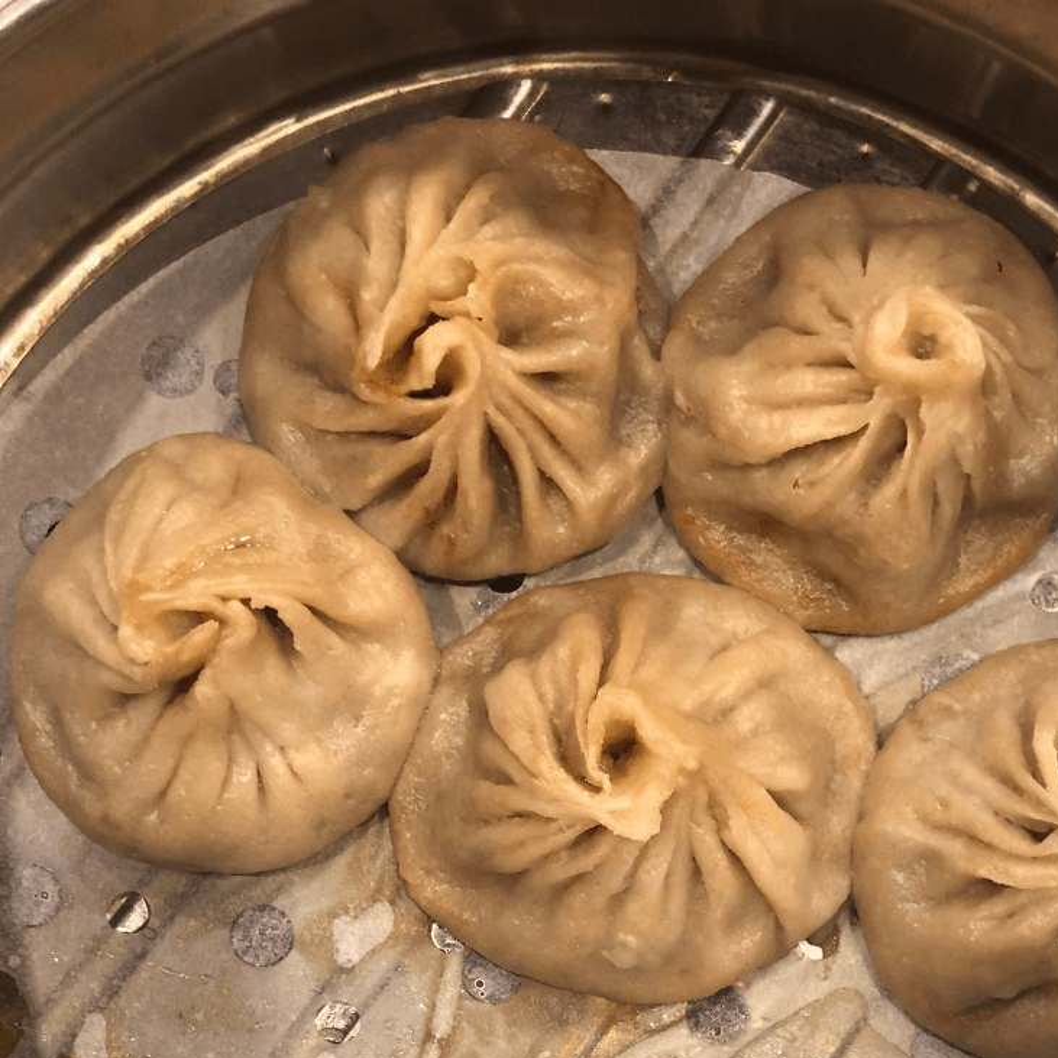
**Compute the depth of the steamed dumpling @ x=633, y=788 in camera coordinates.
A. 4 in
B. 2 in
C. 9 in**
C.

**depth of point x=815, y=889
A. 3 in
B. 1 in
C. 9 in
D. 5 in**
C.

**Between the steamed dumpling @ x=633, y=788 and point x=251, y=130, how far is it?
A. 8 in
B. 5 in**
B.

